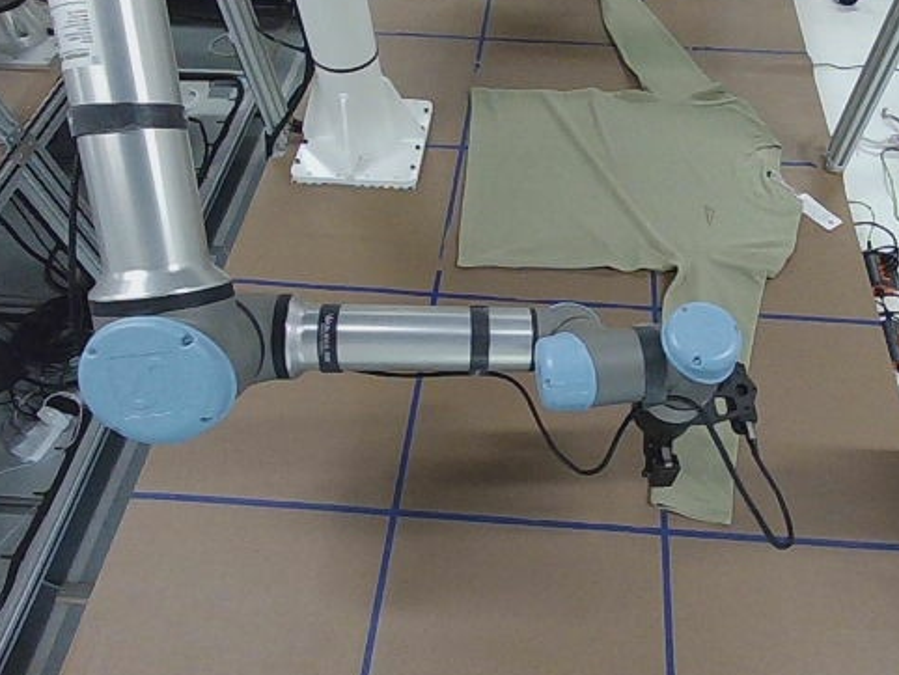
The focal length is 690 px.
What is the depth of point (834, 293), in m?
1.257
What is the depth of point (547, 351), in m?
0.656
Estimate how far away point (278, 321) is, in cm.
72.3
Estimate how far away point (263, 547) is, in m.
0.992
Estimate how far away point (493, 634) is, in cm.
92.7
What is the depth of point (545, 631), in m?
0.928
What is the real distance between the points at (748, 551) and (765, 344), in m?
0.366
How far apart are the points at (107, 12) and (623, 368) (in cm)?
51.8
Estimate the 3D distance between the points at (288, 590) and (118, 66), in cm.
71.0
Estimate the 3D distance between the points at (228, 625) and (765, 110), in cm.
143.6
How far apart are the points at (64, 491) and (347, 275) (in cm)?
112.5
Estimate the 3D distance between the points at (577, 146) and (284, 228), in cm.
62.5
